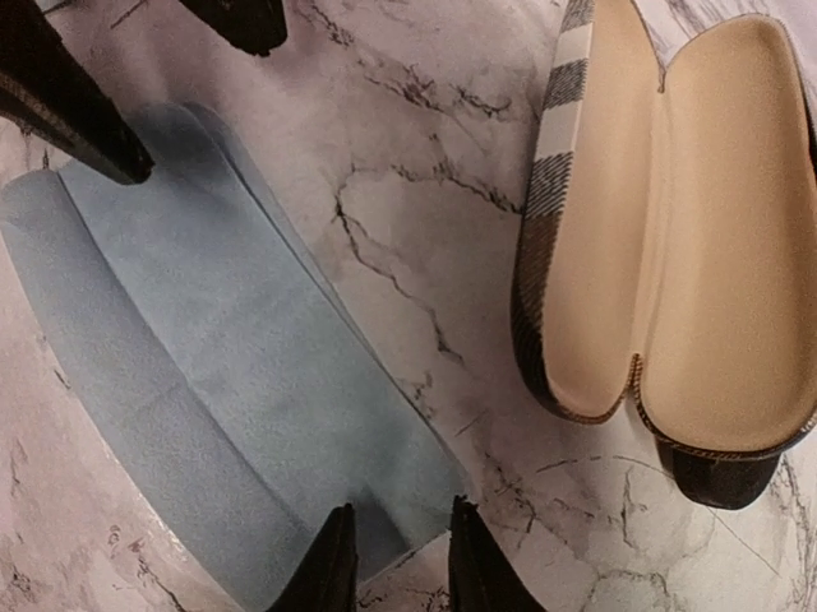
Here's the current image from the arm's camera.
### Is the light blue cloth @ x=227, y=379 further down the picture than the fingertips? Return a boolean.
false

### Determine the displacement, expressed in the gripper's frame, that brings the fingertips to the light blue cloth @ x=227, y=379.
left: 4.1 cm, then up: 2.8 cm, then forward: 1.9 cm

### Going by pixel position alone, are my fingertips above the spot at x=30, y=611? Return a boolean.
true

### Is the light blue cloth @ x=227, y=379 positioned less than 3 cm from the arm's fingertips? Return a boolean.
false

